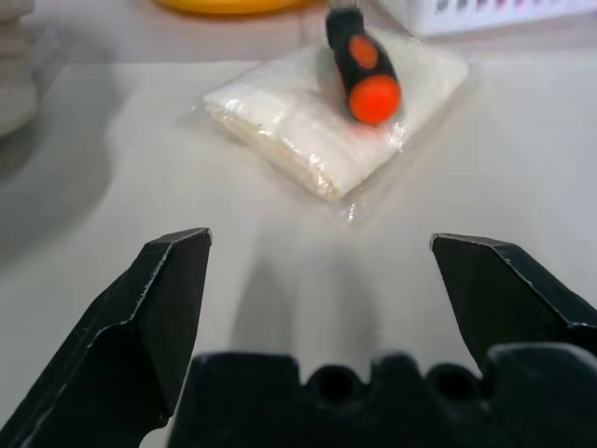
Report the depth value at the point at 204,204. I'd estimate 15.5 centimeters.
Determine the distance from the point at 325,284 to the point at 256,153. About 7.4 centimeters.
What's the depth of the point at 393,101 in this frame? Somewhere near 16.0 centimeters.
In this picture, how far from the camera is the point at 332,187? Close to 15.3 centimeters.
